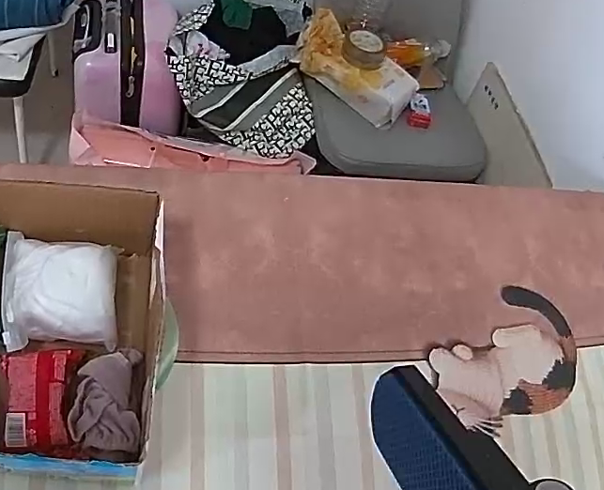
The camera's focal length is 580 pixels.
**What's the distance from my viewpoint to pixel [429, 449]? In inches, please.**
3.9 inches

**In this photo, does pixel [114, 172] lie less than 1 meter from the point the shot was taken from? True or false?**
true

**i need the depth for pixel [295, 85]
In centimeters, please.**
126.7 centimeters

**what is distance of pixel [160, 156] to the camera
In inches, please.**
45.8 inches

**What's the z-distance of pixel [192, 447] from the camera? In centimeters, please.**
51.0 centimeters

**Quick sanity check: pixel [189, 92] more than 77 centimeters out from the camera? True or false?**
true

